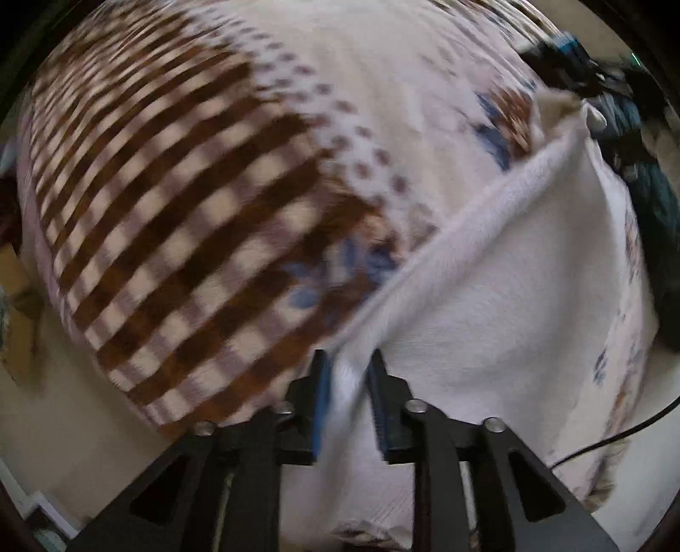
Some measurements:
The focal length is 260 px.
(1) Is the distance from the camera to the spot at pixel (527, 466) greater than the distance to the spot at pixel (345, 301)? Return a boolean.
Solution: False
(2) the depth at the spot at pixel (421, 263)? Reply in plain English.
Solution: 13.1 centimeters, roughly.
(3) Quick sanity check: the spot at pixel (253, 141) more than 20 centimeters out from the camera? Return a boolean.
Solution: False
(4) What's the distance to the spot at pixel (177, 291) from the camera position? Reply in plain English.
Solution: Somewhere near 11.1 centimeters.
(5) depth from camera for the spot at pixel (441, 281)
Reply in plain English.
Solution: The camera is 13.0 centimeters from the spot at pixel (441, 281).
